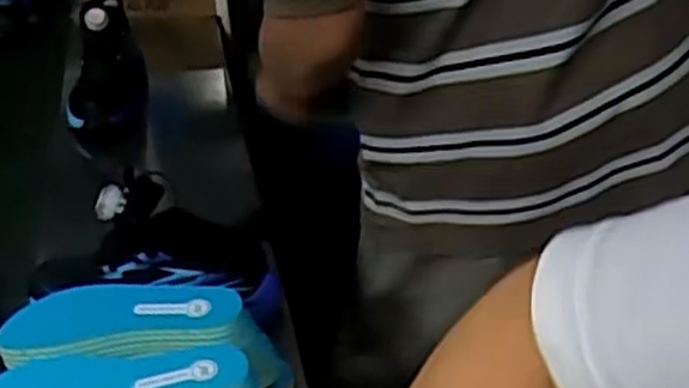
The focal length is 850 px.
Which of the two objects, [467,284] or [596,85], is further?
[467,284]

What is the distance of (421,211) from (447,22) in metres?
0.22

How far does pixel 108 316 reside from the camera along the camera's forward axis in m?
0.64

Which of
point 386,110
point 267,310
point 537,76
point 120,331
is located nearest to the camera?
point 120,331

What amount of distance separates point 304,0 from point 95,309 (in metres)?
0.30

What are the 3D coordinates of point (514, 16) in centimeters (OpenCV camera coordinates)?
(15.0, -15.8, 79.6)

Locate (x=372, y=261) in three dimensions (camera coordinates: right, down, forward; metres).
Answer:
(0.033, 0.083, 1.040)

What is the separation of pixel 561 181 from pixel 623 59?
12.5 cm

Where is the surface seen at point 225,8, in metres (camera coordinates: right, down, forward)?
(-0.174, -0.269, 1.259)

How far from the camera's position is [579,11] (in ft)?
2.63

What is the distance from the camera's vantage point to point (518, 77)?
0.80 meters

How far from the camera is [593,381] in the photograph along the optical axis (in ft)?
0.97

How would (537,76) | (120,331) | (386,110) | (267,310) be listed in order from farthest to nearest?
(386,110) > (537,76) > (267,310) > (120,331)

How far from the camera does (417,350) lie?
1.05 meters

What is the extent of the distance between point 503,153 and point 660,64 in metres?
0.16

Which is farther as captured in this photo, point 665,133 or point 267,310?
point 665,133

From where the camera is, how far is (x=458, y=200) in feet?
2.95

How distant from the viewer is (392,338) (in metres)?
1.07

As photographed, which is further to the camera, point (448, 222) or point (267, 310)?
point (448, 222)

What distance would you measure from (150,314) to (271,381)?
109 millimetres

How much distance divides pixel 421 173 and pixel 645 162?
0.21m

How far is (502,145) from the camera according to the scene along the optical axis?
0.84 metres

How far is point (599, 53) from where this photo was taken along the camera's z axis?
0.81 meters
